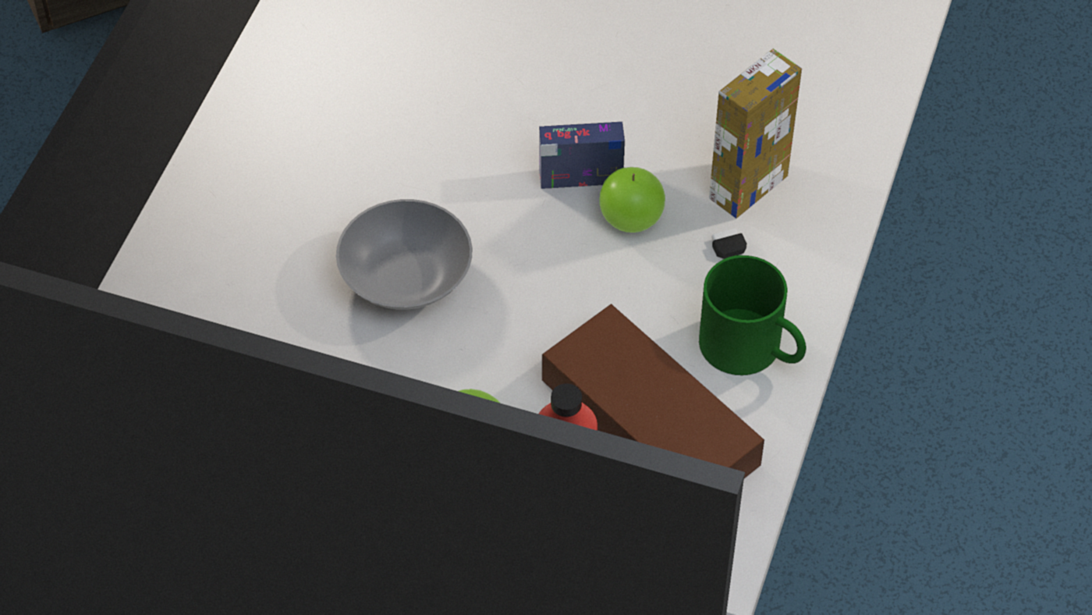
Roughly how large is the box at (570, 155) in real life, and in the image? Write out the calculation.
True size ≈ 9.3 cm
Opposite edges: (539, 157), (624, 152)
Apparent size = √((624 - 539)² + (157 - 152)²) = 85 px
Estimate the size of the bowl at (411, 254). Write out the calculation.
True size ≈ 14.6 cm
Opposite edges: (336, 254), (472, 254)
Apparent size = 472 - 336 = 136 px
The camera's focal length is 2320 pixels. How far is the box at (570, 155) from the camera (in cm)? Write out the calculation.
Distance = focal length · true size / apparent size = 2320 · 9.3 / 85 = 253.8 cm
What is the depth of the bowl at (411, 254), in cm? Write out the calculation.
Distance = focal length · true size / apparent size = 2320 · 14.6 / 136 = 249.1 cm
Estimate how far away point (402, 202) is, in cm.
252.1
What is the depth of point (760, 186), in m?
2.549
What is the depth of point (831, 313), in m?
2.479
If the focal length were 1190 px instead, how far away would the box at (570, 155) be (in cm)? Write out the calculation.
Distance = focal length · true size / apparent size = 1190 · 9.3 / 85 = 130.2 cm
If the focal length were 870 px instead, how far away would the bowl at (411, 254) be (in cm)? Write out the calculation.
Distance = focal length · true size / apparent size = 870 · 14.6 / 136 = 93.4 cm
